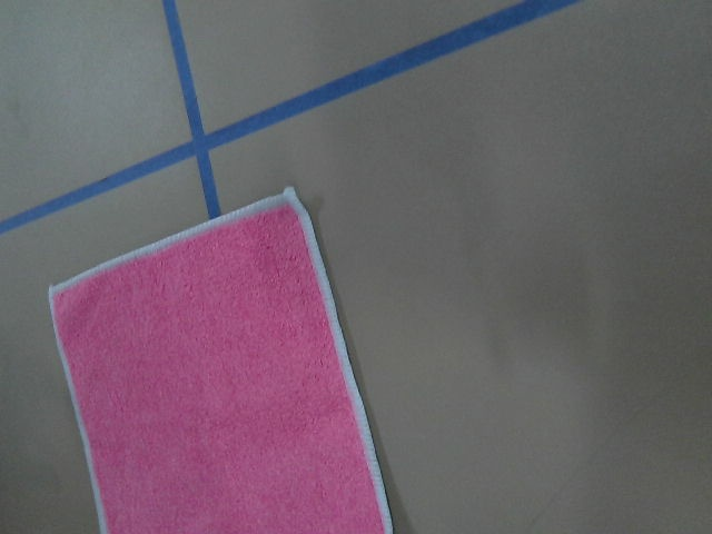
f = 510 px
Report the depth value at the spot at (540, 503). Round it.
25 cm.
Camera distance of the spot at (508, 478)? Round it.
25 cm.
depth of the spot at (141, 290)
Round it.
35 cm.
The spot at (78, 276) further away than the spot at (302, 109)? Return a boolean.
True
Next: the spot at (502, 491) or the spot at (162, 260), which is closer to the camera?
The spot at (502, 491).
